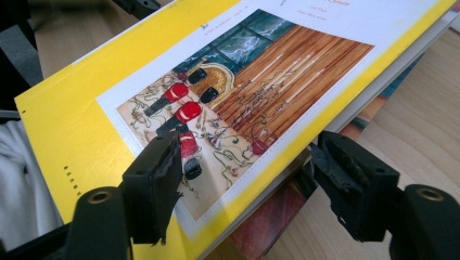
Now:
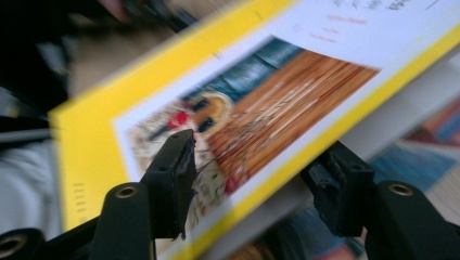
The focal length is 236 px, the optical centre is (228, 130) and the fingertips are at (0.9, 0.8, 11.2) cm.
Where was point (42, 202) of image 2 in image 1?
[21, 171]
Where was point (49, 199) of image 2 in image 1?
[28, 170]
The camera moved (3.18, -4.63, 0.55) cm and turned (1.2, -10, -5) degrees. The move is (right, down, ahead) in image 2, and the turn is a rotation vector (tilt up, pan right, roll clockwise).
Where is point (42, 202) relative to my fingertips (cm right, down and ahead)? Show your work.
Match in image 1: (21, 171)
Lens distortion: small
With the camera's turn undone = (21, 171) rotated by (-1.2, 10, 5) degrees = (82, 156)
Disparity in y = 156 - 202 = -46 px
Pixels from centre = 156 - 130 = 26 px
Depth = (focal length * move down - pixels from centre * move ahead) / disparity = (236 * (-4.63) - 26 * 0.55) / (-46) = (-1092.68 - 14.3) / (-46) = -1106.98 / (-46) = 24.1 cm
Right of the camera: about -19.2 cm
Down from the camera: about 7.4 cm
From the fingertips = (right, down, depth) - fingertips = (-19.2, 7.4, 24.1) - (0.9, 0.8, 11.2) = (-20.1, 6.6, 12.9) cm
Would the fingertips close on that exact spot? no
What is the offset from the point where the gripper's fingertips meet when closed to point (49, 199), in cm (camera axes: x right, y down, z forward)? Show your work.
Match in image 1: (28, 170)
Lens distortion: small
With the camera's turn undone = (28, 170) rotated by (-1.2, 10, 5) degrees = (87, 156)
Disparity in y = 156 - 199 = -43 px
Pixels from centre = 156 - 130 = 26 px
Depth = (focal length * move down - pixels from centre * move ahead) / disparity = (236 * (-4.63) - 26 * 0.55) / (-43) = (-1092.68 - 14.3) / (-43) = -1106.98 / (-43) = 25.7 cm
Right of the camera: about -19.8 cm
Down from the camera: about 7.6 cm
From the fingertips = (right, down, depth) - fingertips = (-19.8, 7.6, 25.7) - (0.9, 0.8, 11.2) = (-20.7, 6.8, 14.5) cm
Would the fingertips close on that exact spot? no
